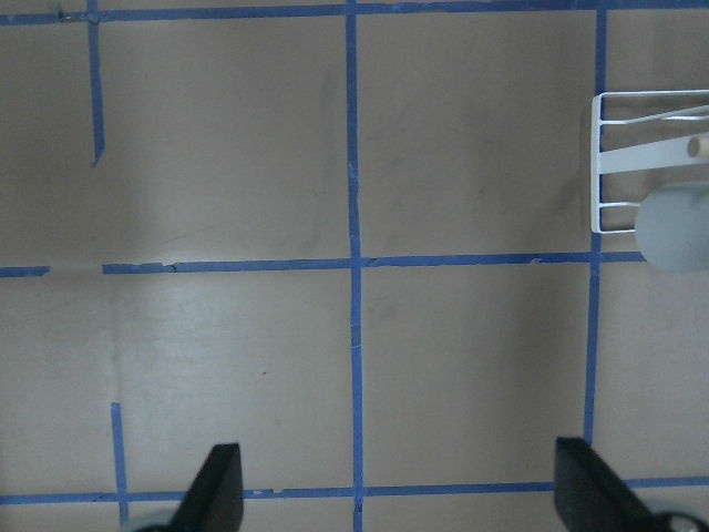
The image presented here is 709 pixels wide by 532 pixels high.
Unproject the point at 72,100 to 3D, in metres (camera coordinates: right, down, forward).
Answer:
(-0.269, -0.157, 0.486)

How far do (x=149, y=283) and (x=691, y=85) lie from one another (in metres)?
0.556

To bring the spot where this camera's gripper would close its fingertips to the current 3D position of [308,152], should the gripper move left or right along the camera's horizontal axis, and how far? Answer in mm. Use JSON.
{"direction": "left", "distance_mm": 58}

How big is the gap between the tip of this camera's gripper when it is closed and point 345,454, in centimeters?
39.6

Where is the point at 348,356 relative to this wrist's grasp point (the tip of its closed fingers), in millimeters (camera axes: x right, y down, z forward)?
(-20, 33, 358)

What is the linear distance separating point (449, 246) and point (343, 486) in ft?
0.886

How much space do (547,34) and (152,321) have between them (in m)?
0.470

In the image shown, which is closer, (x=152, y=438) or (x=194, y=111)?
(x=194, y=111)

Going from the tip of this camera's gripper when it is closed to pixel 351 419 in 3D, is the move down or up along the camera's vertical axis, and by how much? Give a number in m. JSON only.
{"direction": "down", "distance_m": 0.099}

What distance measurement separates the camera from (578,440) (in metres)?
0.141

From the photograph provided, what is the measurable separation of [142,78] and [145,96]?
1.7cm

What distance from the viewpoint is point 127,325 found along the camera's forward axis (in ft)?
1.686

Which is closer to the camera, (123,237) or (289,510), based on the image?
(123,237)

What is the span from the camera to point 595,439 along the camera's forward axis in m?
0.530

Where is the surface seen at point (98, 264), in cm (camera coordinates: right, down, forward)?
(-25.4, -0.2, 50.6)

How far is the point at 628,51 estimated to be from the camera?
482 mm

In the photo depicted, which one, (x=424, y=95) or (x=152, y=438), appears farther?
(x=152, y=438)

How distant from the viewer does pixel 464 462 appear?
533 millimetres

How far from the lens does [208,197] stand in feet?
1.635

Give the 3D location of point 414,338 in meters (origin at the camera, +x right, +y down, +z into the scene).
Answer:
(0.058, 0.073, 0.516)

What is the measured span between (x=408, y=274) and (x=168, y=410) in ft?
0.918

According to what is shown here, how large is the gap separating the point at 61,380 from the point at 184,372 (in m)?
0.126

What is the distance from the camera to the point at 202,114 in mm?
488

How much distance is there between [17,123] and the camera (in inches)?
19.23

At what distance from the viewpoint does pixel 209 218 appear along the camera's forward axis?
501mm
